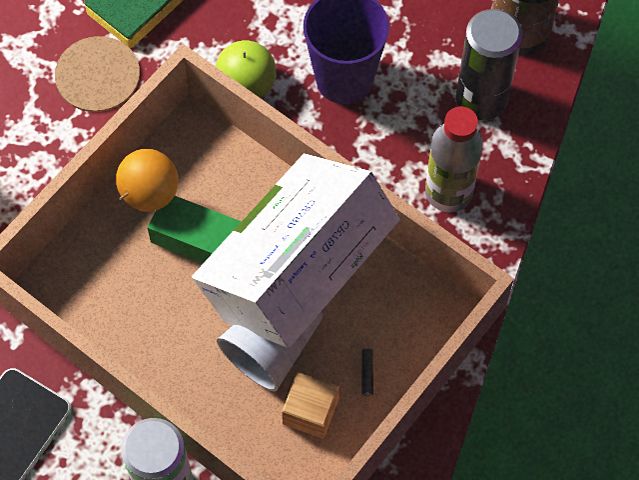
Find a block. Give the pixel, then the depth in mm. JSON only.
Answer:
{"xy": [311, 405], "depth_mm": 1466}

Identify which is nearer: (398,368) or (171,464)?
(171,464)

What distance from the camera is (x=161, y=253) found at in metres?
1.571

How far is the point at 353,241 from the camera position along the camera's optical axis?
145.5cm

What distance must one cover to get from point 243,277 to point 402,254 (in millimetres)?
207

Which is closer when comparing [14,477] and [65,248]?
[14,477]

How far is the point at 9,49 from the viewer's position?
1.666 meters

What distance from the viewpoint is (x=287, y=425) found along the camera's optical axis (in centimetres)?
149.8

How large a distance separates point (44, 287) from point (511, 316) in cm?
109.1

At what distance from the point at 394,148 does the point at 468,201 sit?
95 millimetres

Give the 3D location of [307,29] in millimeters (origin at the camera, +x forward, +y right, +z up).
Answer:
(1563, -12, 204)

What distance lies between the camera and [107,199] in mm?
1594

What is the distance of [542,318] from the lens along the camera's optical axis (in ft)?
8.160

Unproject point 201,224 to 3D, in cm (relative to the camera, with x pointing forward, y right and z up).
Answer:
(154.4, -11.3, 1.5)

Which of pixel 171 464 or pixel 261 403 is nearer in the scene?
pixel 171 464

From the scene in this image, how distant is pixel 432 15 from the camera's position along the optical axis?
168.3cm

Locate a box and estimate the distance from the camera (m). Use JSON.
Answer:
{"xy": [297, 248], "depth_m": 1.421}

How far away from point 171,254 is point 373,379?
0.766ft

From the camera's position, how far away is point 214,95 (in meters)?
1.600
